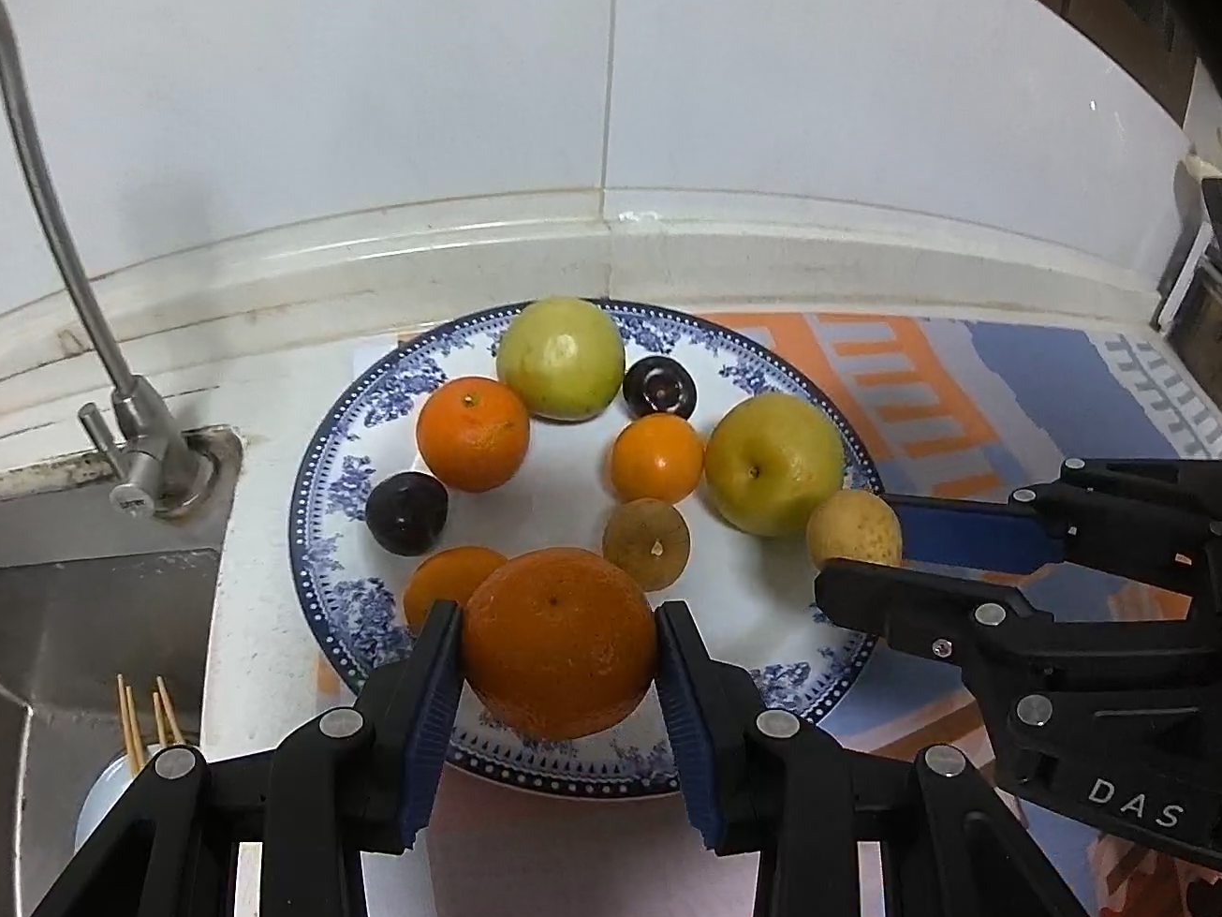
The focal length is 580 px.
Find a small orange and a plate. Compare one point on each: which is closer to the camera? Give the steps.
Small orange: pixel (449, 579), depth ≈ 15.4 cm
Plate: pixel (341, 490), depth ≈ 19.6 cm
Comparison: 15.4 < 19.6
Closer to the camera: small orange
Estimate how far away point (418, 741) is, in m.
0.075
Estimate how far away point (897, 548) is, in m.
0.127
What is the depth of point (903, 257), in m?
0.302
